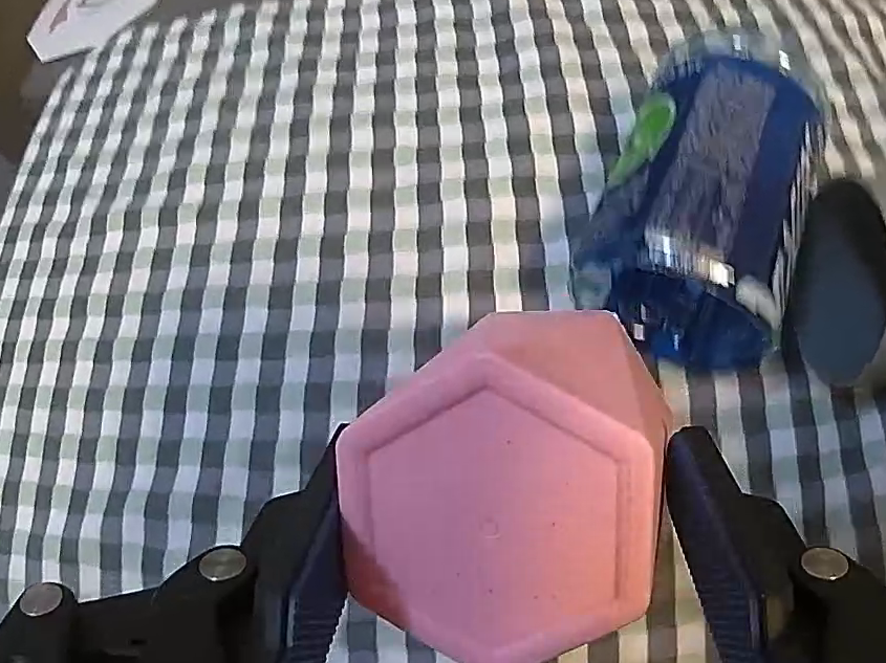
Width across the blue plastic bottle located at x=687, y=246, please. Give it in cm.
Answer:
6.2 cm
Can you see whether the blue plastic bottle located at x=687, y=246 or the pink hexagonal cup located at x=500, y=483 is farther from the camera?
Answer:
The blue plastic bottle
